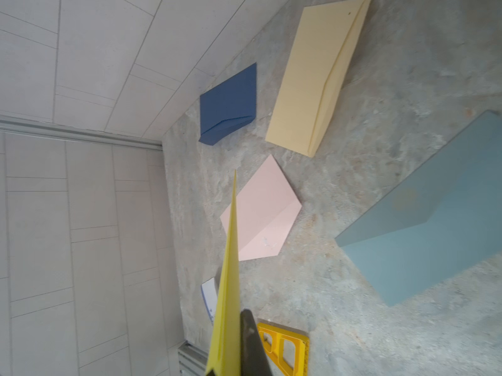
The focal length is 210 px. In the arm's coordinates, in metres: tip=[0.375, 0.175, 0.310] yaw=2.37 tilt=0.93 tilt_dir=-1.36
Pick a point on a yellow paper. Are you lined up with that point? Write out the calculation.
Yellow paper: pixel (330, 25)
Where the gripper would land, going straight down: (397, 239)
Offset right in the picture ≈ -0.089 m
Offset up in the picture ≈ 0.319 m
Picture right, in the arm's axes = (cos(yaw), sin(yaw)) = (cos(2.37), sin(2.37)) = (-0.717, 0.697)
Picture up, in the arm's axes = (-sin(yaw), cos(yaw)) = (-0.697, -0.717)
Move = offset right × picture right + offset up × picture up = -0.089 × (-0.717, 0.697) + 0.319 × (-0.697, -0.717) = (-0.159, -0.291) m
Goal = tip + move = (0.375, 0.175) + (-0.159, -0.291) = (0.216, -0.116) m
Length of the move = √((-0.159)² + (-0.291)²) = 0.332 m
Lined up (within 0.02 m)? 0.332 ≥ 0.02, so no
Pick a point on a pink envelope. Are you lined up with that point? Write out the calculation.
Pink envelope: pixel (268, 202)
Where the gripper would land, going straight down: (397, 239)
Offset right in the picture ≈ -0.229 m
Offset up in the picture ≈ 0.043 m
Picture right, in the arm's axes = (cos(yaw), sin(yaw)) = (cos(2.37), sin(2.37)) = (-0.717, 0.697)
Picture up, in the arm's axes = (-sin(yaw), cos(yaw)) = (-0.697, -0.717)
Move = offset right × picture right + offset up × picture up = -0.229 × (-0.717, 0.697) + 0.043 × (-0.697, -0.717) = (0.134, -0.190) m
Goal = tip + move = (0.375, 0.175) + (0.134, -0.190) = (0.509, -0.015) m
Length of the move = √(0.134² + (-0.190)²) = 0.232 m
Lined up (within 0.02 m)? 0.232 ≥ 0.02, so no
